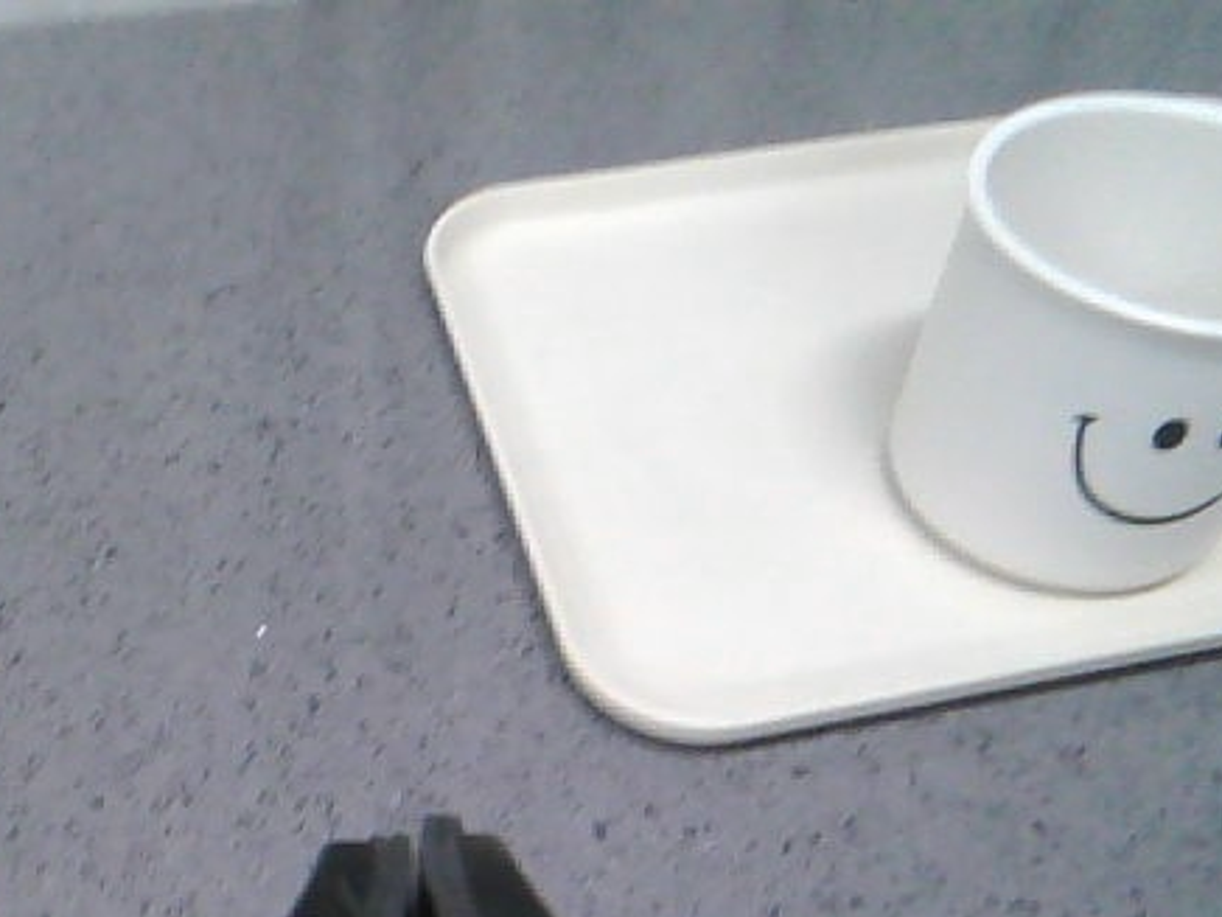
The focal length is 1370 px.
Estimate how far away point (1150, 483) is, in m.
0.319
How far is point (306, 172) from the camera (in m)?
0.482
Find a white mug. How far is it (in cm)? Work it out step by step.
Pixel: (1102, 391)
Opposite edges: (1046, 584), (1194, 98)
Size in pixels = sqrt((1194 - 1046)^2 + (584 - 98)^2) = 508 px
Physical size ≈ 12.2 cm
Depth = focal length * physical size / size in pixels = 1370 * 12.2 / 508 = 32.9 cm
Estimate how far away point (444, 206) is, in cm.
46.9
